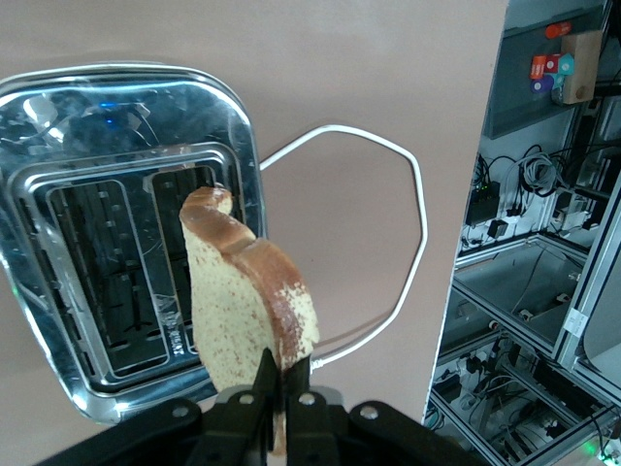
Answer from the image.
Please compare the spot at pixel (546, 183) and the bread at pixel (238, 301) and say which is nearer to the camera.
the bread at pixel (238, 301)
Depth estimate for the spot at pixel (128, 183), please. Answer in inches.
approx. 8.3 in
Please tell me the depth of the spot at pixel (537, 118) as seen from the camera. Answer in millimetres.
approx. 1547 mm
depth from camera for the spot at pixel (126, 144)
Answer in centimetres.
approx. 20.1 cm
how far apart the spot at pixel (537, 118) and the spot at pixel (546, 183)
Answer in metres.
approx. 0.391 m
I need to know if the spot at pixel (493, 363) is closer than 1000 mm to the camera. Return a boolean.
false
